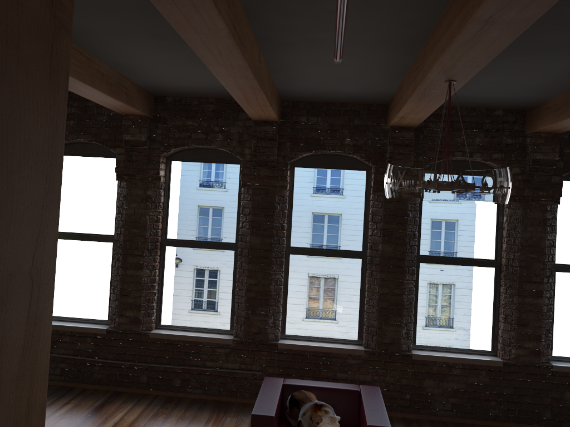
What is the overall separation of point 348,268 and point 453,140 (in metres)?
1.82

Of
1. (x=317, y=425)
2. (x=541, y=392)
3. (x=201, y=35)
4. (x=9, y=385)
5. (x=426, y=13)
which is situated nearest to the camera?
(x=9, y=385)

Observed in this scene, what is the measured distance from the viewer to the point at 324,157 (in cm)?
566

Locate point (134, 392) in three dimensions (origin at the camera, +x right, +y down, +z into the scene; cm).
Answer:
(-170, 228, 557)

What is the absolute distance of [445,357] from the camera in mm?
5320

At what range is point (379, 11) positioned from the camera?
289cm

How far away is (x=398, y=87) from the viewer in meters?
4.60

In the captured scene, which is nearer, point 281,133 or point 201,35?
point 201,35

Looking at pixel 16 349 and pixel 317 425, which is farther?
pixel 317 425

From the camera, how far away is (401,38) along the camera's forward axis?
3.31m

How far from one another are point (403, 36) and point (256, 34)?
3.25 ft

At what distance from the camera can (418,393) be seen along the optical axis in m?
5.34

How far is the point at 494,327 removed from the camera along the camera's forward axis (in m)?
5.45

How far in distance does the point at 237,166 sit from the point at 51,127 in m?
4.78

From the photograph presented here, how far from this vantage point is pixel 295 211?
5.71m

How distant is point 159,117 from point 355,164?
230 centimetres

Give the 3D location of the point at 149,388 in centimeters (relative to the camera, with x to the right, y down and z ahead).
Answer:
(-154, 225, 559)

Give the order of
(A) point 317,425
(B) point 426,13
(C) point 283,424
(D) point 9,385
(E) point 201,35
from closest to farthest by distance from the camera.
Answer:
(D) point 9,385
(E) point 201,35
(B) point 426,13
(A) point 317,425
(C) point 283,424

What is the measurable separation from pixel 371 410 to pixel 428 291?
189 cm

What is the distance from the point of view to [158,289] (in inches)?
227

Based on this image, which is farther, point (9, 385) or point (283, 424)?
point (283, 424)

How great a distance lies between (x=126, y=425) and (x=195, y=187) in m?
2.58

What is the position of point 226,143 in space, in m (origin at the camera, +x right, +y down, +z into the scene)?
(-0.66, -0.54, 5.56)
